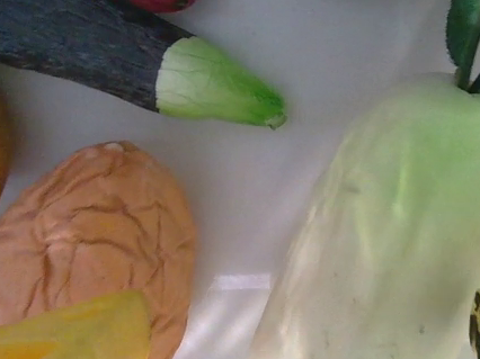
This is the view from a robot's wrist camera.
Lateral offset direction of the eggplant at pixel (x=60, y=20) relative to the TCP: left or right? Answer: Pretty sure it's left.
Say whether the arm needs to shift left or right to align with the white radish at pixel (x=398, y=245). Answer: The answer is right.
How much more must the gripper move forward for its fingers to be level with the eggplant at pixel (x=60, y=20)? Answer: About 4.1 centimetres along the axis.
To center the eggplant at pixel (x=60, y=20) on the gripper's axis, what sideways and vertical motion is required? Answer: You'd move 6.0 centimetres to the left and 5.3 centimetres up.
